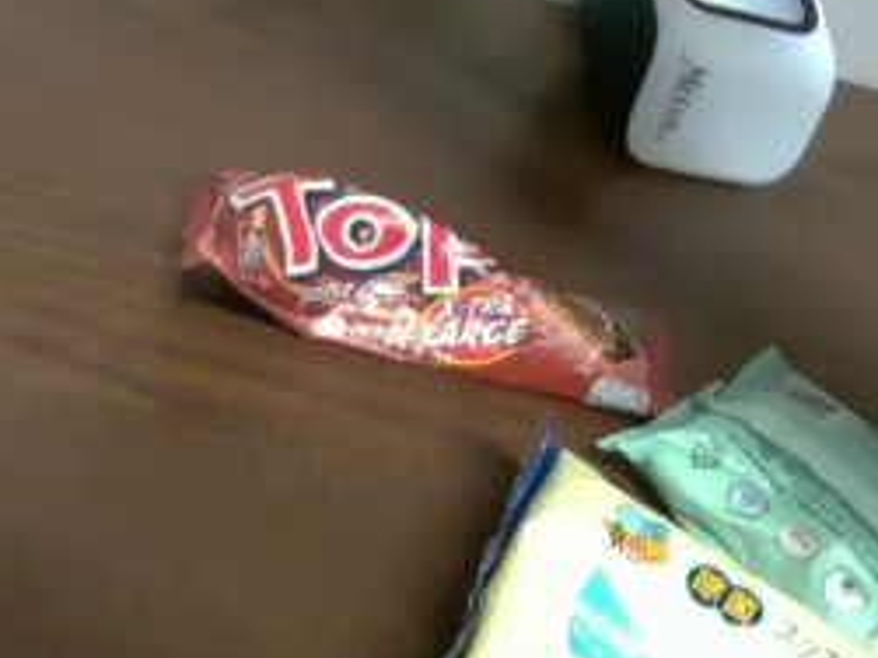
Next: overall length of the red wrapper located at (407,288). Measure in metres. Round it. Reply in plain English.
The real-world length of the red wrapper located at (407,288) comes to approximately 0.16 m.

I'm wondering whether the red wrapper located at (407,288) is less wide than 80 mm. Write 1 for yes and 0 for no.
1

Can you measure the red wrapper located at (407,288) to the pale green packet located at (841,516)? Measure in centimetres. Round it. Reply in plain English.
Measured point to point, the red wrapper located at (407,288) and the pale green packet located at (841,516) are 14 cm apart.

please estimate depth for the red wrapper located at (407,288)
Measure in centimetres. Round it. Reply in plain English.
Seen from the camera, the red wrapper located at (407,288) lies at a depth of 34 cm.

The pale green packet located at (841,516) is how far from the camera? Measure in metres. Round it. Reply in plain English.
From the lens, the pale green packet located at (841,516) is about 0.32 m away.

